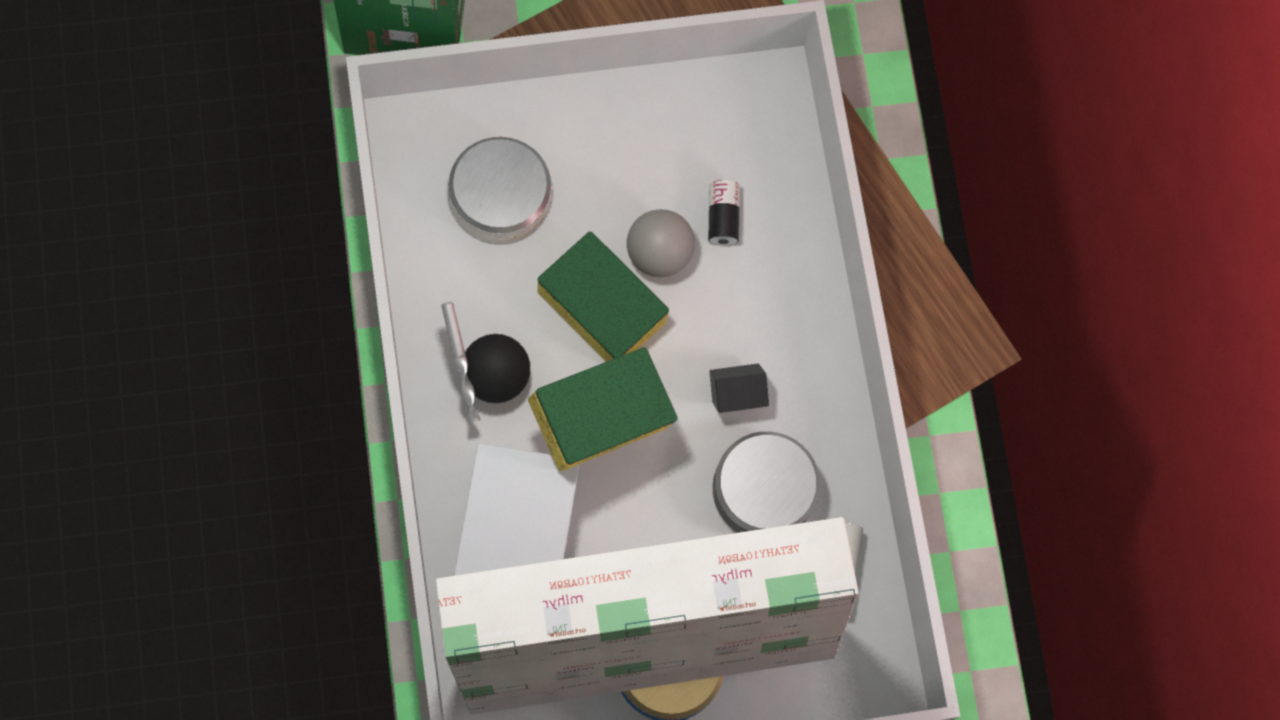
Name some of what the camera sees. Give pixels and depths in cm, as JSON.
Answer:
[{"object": "box", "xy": [648, 615], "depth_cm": 142.3}]

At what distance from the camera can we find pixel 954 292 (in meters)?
1.758

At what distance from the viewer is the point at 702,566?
4.706 feet

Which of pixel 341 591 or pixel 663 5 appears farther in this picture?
pixel 341 591

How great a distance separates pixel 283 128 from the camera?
8.824 feet

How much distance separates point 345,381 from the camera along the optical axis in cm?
260.7

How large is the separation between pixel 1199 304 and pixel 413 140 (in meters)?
0.728

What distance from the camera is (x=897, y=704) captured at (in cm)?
166.4

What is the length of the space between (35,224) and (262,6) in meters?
0.409

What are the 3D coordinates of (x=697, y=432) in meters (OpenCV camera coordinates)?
(0.047, 0.060, 1.713)

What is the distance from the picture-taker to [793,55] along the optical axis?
5.922 ft

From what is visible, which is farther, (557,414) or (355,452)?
(355,452)

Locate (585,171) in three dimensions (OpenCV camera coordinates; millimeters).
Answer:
(-46, -160, 1766)

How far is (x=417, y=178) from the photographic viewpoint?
1.756 meters

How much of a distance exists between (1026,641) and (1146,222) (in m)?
0.736

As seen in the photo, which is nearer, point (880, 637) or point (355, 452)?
point (880, 637)

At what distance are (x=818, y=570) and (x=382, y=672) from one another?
1191 mm

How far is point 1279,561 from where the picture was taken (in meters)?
1.780
